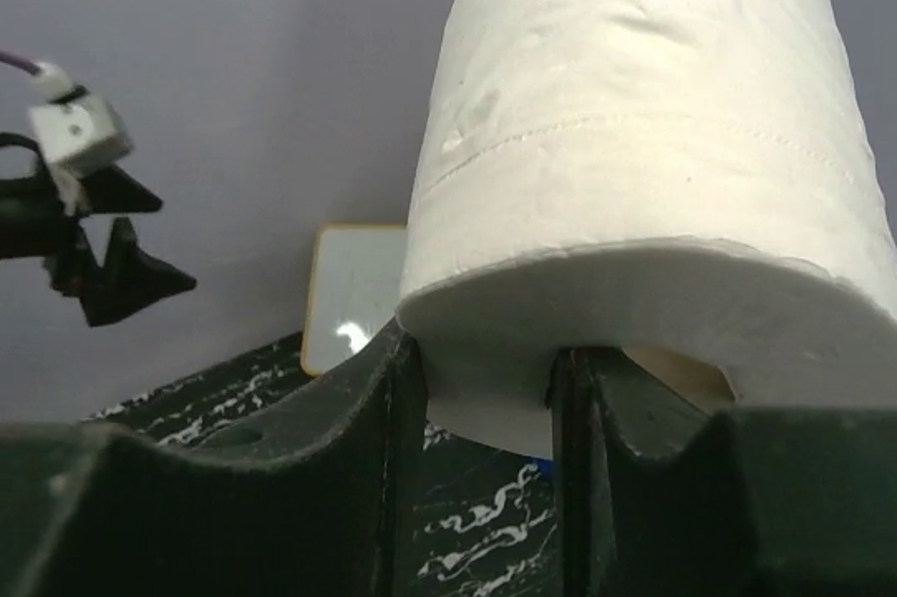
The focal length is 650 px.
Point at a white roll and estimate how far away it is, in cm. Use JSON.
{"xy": [647, 178], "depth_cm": 9.7}
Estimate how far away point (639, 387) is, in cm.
9.4
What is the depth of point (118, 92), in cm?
69.7
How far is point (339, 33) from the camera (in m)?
0.802
